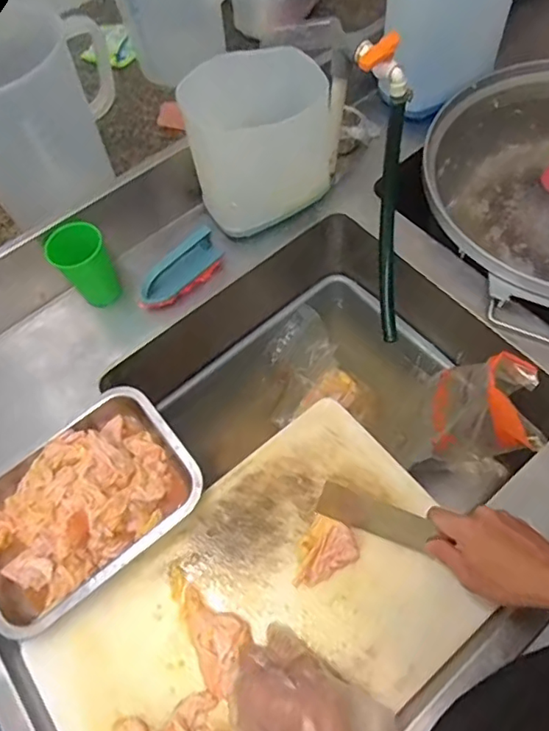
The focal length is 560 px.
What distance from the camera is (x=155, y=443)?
702mm

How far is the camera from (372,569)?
24.12 inches

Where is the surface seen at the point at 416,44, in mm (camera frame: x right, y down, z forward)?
(220, -500, 848)

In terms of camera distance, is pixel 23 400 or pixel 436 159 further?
pixel 436 159

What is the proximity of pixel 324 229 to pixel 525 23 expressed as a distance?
542 mm

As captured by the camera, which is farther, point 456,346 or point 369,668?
point 456,346

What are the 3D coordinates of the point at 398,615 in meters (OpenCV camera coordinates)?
(0.130, 0.261, 0.593)

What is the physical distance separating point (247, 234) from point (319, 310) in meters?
0.21

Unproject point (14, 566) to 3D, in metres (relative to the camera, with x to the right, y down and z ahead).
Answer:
(-0.290, 0.224, 0.638)

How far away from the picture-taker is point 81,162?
752 mm

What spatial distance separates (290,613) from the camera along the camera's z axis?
598mm

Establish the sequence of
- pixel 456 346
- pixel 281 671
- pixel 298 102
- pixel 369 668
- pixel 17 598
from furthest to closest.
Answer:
1. pixel 456 346
2. pixel 298 102
3. pixel 17 598
4. pixel 369 668
5. pixel 281 671

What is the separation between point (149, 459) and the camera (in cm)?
68.8

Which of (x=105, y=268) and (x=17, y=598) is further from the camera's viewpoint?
(x=105, y=268)

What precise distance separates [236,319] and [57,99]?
0.44 metres

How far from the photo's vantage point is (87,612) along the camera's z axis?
0.62m

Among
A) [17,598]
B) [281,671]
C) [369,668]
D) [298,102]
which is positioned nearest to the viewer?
[281,671]

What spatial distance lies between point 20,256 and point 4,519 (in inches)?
13.70

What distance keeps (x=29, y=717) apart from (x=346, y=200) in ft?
2.50

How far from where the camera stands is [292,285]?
3.217ft

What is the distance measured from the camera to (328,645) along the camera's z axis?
58.6cm

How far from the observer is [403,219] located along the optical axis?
81.7cm

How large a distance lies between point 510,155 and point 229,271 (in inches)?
21.04
